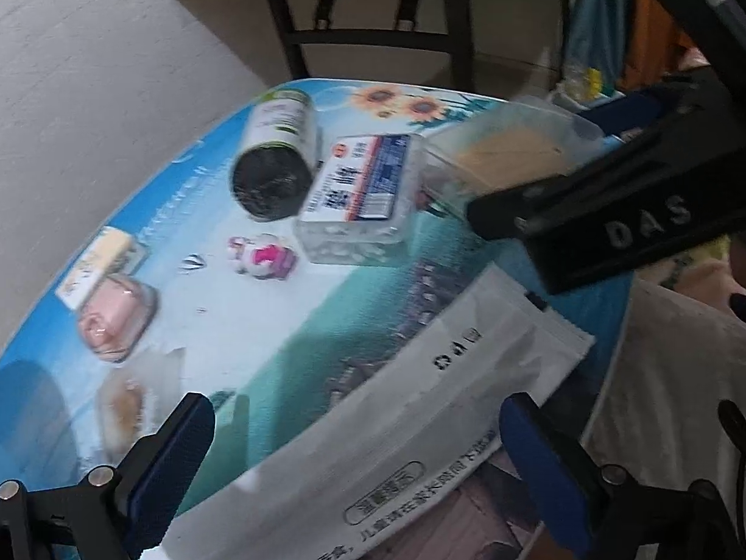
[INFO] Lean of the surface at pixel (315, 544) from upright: 84 deg
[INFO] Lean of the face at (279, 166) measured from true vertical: 6 deg
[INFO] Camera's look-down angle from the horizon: 51 deg
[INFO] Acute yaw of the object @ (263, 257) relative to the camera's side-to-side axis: 32 deg
